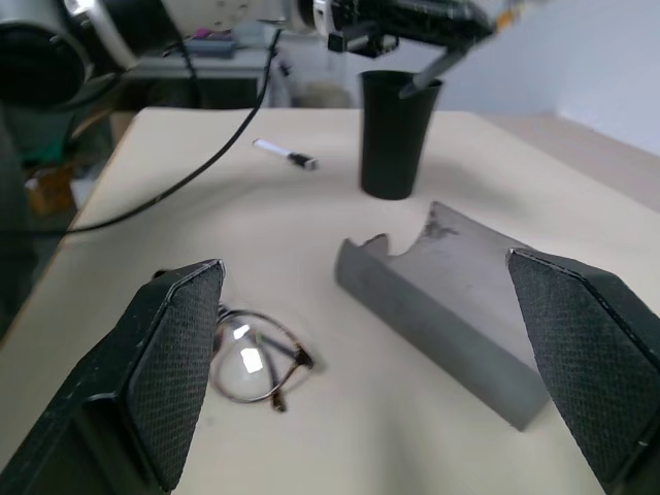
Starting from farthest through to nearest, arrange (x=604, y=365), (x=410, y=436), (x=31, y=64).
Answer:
(x=31, y=64) > (x=410, y=436) > (x=604, y=365)

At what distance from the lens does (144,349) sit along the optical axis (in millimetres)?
61

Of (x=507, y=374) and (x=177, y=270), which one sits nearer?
(x=177, y=270)

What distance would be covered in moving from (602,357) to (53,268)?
13.44 inches

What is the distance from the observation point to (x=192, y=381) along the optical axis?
0.256 ft

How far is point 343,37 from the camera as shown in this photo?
0.969 ft

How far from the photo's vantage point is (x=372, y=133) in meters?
0.394

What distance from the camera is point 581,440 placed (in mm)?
72

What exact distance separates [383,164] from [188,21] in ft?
0.689

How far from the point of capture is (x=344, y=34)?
0.294 meters

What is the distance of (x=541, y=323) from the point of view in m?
0.085

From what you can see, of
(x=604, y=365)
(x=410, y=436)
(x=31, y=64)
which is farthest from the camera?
(x=31, y=64)

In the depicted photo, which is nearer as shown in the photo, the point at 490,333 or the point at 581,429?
the point at 581,429

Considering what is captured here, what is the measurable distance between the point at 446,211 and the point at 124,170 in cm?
34.6

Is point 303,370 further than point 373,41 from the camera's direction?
No

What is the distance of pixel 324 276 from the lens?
0.308 m

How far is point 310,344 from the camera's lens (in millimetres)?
250

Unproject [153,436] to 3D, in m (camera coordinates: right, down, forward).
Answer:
(-0.026, 0.029, 0.062)

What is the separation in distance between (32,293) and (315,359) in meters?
0.202

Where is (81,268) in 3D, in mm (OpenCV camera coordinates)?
(-181, 17, 302)

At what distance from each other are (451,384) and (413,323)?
0.135 feet

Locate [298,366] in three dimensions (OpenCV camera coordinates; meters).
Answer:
(-0.014, 0.065, 0.219)

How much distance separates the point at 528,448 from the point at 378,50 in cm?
28.0
